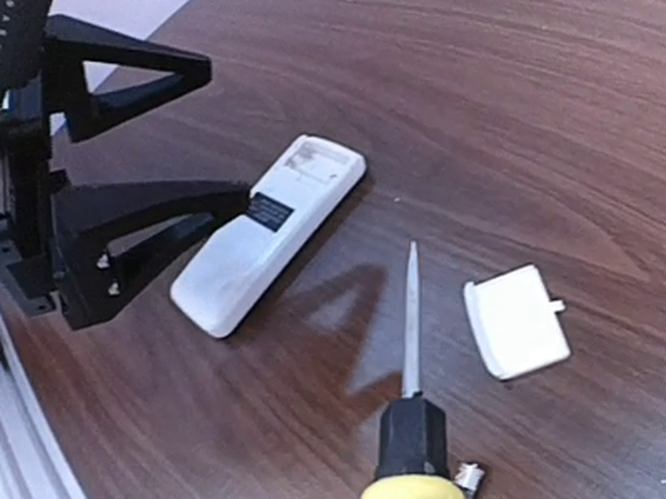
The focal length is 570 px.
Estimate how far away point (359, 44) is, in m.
0.402
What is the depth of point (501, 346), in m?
0.245
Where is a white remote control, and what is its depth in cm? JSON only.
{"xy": [241, 259], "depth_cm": 30.6}
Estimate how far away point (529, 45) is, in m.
0.338
